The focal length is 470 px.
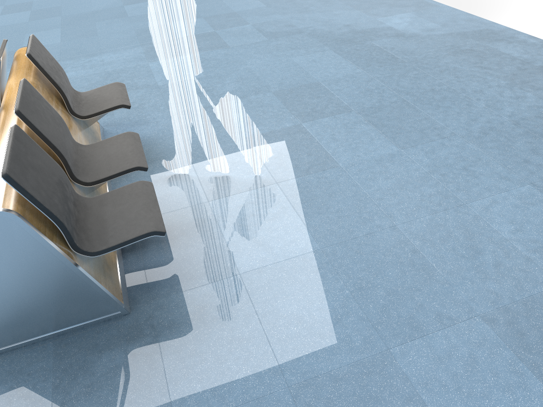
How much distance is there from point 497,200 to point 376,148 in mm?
956

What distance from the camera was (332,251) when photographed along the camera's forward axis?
2.68m

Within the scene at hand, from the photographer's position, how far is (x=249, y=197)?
3166 mm

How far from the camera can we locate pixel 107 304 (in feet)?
7.72

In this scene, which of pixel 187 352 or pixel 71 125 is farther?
pixel 71 125

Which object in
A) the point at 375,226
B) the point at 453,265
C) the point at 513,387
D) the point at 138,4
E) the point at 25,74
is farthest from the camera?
the point at 138,4

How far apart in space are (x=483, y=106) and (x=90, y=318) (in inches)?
135

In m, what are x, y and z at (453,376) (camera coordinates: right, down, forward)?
(0.78, 0.74, 2.01)

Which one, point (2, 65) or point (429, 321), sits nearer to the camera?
point (429, 321)

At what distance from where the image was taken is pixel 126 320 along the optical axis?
2394 millimetres

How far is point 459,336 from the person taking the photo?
217 cm

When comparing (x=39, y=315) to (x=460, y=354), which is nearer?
(x=460, y=354)

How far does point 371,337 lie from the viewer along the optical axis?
220 cm

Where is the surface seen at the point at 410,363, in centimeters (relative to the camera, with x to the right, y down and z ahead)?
(61, 71, 208)

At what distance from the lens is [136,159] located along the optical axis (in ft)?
9.44

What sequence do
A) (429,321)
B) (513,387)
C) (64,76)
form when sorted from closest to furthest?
(513,387), (429,321), (64,76)

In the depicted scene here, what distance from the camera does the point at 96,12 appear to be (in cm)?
748

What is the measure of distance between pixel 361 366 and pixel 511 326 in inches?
29.2

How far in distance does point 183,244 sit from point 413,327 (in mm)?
1389

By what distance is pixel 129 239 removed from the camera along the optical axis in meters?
2.28

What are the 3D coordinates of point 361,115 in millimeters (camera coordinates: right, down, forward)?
(762, -749, 3988)

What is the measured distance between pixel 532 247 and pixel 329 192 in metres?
1.23

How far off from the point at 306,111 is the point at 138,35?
3345mm
